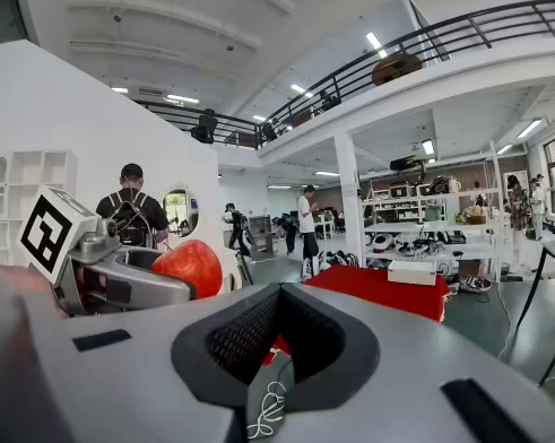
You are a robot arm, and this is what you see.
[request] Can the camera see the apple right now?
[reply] yes
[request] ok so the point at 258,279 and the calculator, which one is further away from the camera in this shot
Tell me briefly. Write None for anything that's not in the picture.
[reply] None
